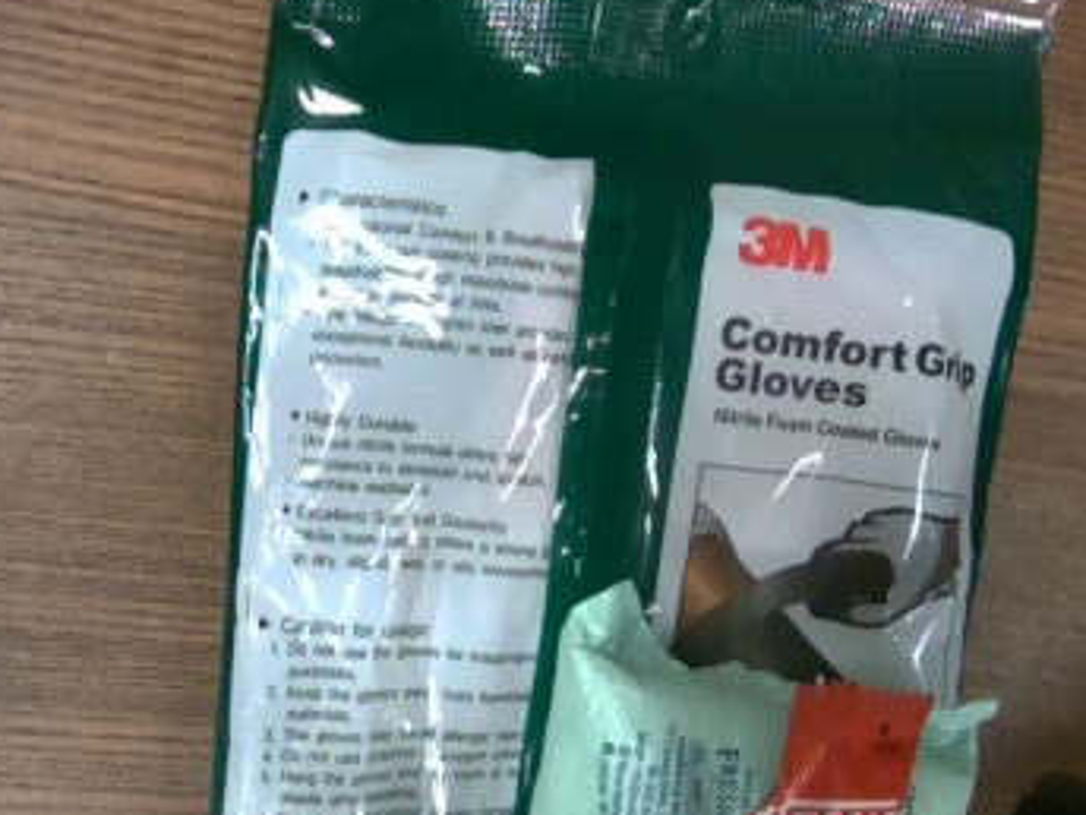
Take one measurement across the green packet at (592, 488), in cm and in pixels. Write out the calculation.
Physical size ≈ 13.0 cm
Endpoints: (234, 457), (979, 523)
Size in pixels = √((979 − 234)² + (523 − 457)²) = 748 px
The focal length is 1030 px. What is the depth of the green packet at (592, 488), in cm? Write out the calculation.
Depth = focal length × physical size ÷ size in pixels = 1030 × 13.0 ÷ 748 = 17.9 cm
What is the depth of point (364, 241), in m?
0.164
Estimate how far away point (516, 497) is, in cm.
17.0
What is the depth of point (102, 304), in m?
0.171
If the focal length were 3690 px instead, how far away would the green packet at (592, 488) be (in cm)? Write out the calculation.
Depth = focal length × physical size ÷ size in pixels = 3690 × 13.0 ÷ 748 = 64.1 cm
